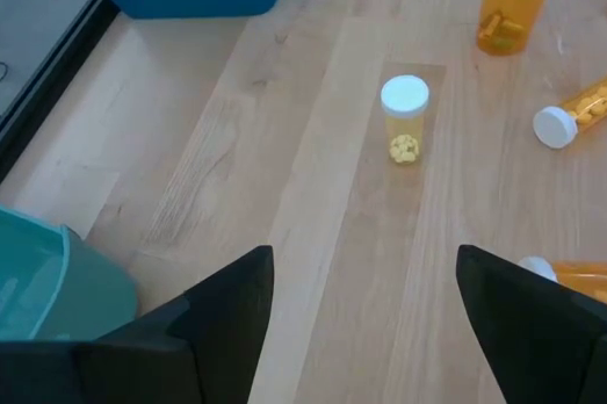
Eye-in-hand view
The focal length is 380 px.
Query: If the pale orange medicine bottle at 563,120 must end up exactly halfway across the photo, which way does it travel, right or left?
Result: Left.
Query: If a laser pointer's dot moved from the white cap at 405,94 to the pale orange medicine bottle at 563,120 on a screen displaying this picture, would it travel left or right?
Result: Right.
